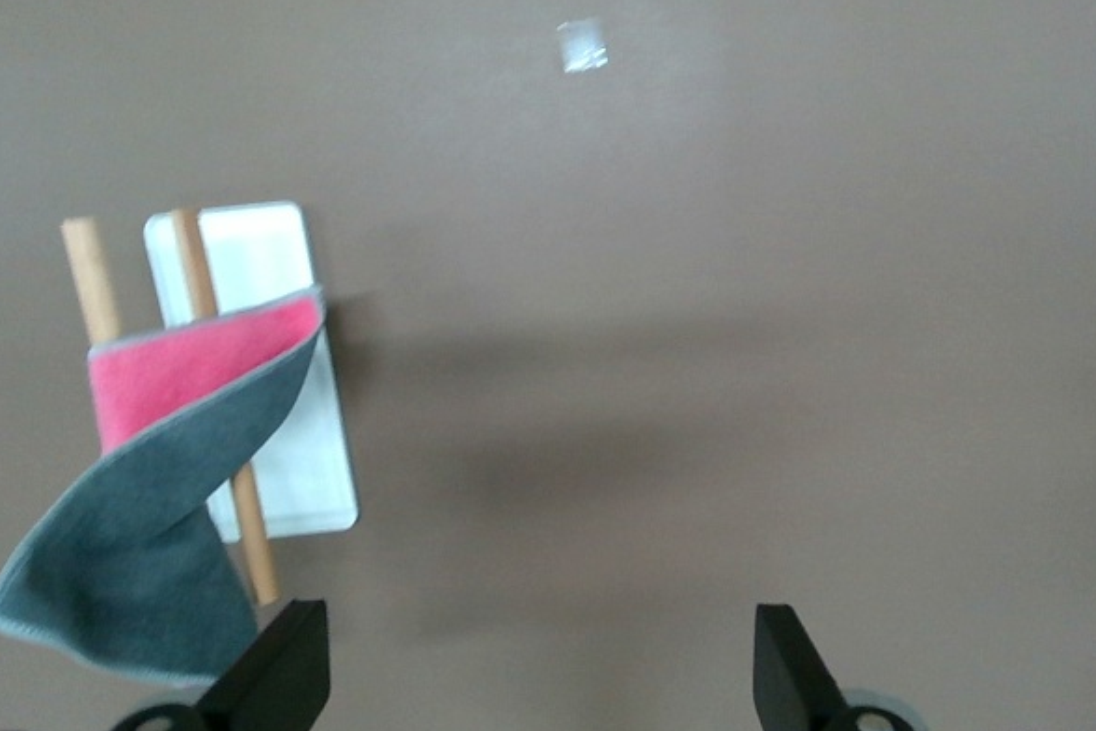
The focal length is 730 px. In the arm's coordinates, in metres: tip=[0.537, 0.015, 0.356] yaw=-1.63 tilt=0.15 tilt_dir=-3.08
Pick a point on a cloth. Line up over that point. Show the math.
Cloth: at (123, 582)
Where the gripper would land: (567, 312)
Offset right in the image ≈ -0.232 m
Offset up in the image ≈ -0.107 m
Image right, in the arm's axes = (cos(yaw), sin(yaw)) = (cos(-1.63), sin(-1.63)) = (-0.059, -0.998)
Image up, in the arm's axes = (-sin(yaw), cos(yaw)) = (0.998, -0.059)
Move = offset right × image right + offset up × image up = -0.232 × (-0.059, -0.998) + (-0.107) × (0.998, -0.059) = (-0.093, 0.238) m
Target = tip + move = (0.537, 0.015) + (-0.093, 0.238) = (0.444, 0.253) m
Length of the move = √((-0.093)² + 0.238²) = 0.256 m
Lined up already (within 0.02 m)? 0.256 ≥ 0.02, so no
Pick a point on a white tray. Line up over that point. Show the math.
White tray: at (256, 243)
Where the gripper would land: (567, 312)
Offset right in the image ≈ -0.212 m
Offset up in the image ≈ 0.054 m
Image right, in the arm's axes = (cos(yaw), sin(yaw)) = (cos(-1.63), sin(-1.63)) = (-0.059, -0.998)
Image up, in the arm's axes = (-sin(yaw), cos(yaw)) = (0.998, -0.059)
Move = offset right × image right + offset up × image up = -0.212 × (-0.059, -0.998) + 0.054 × (0.998, -0.059) = (0.066, 0.208) m
Target = tip + move = (0.537, 0.015) + (0.066, 0.208) = (0.603, 0.223) m
Length of the move = √(0.066² + 0.208²) = 0.218 m
Lined up already (within 0.02 m)? 0.218 ≥ 0.02, so no
